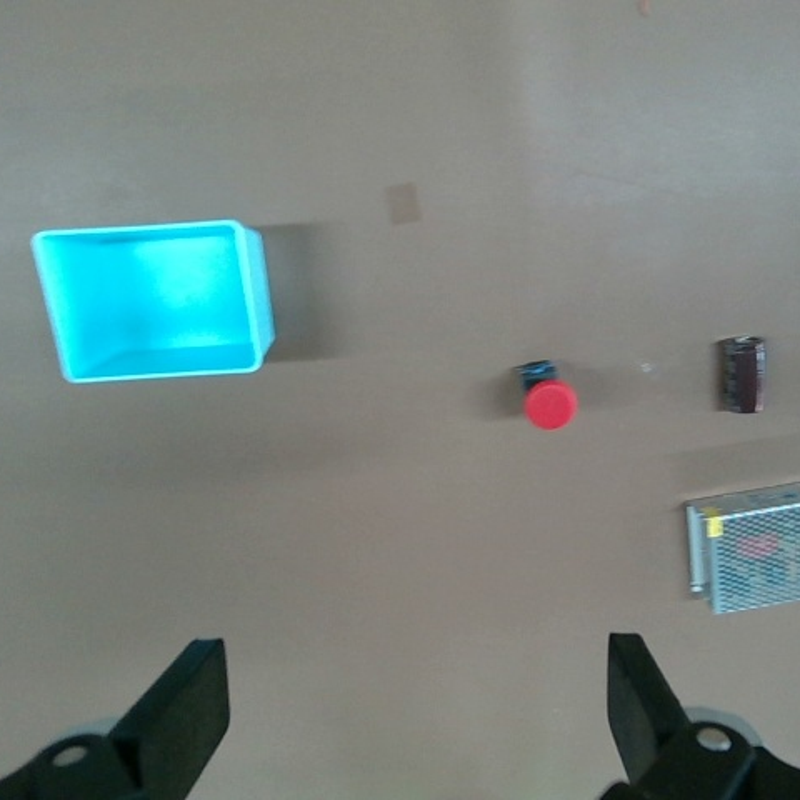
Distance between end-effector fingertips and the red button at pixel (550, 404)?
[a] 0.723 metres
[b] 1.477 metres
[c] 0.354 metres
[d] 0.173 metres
c
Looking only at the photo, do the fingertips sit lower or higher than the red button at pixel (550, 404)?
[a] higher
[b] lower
b
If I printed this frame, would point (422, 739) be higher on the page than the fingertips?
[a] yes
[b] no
b
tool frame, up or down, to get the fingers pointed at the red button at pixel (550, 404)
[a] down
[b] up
b
